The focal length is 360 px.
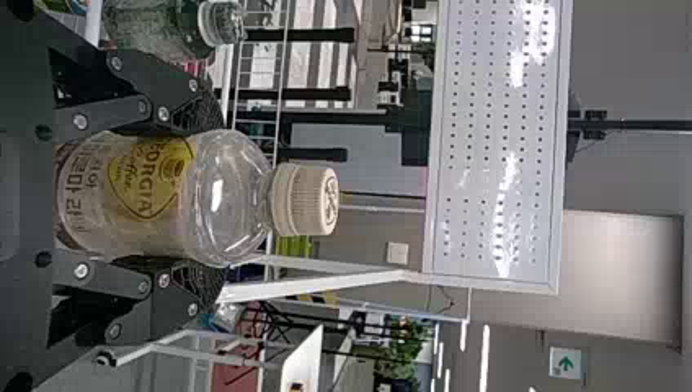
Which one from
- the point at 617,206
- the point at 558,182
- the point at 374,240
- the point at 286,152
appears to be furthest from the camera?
the point at 617,206

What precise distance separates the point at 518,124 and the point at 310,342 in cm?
141.1

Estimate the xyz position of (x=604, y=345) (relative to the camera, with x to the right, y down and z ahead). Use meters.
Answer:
(1.766, 1.053, 2.447)

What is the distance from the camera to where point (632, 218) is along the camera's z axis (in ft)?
6.370

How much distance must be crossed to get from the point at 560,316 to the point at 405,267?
894mm

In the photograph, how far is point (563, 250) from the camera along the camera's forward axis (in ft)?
6.506

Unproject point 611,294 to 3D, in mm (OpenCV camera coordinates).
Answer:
(1423, 549, 1922)

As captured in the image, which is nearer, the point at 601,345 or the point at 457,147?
the point at 457,147

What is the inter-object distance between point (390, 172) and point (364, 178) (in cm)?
16.8

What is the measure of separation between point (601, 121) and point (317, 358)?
63.39 inches

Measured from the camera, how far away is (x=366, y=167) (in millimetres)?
2240

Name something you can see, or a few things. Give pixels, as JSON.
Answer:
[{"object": "clear bottle", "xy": [229, 201]}]

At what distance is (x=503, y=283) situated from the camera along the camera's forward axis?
50.4cm

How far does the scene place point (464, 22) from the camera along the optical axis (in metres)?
0.545

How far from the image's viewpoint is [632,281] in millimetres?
1910

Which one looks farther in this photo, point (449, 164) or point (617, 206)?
point (617, 206)

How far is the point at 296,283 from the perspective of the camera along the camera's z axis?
377 mm

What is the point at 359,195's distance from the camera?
7.371 ft
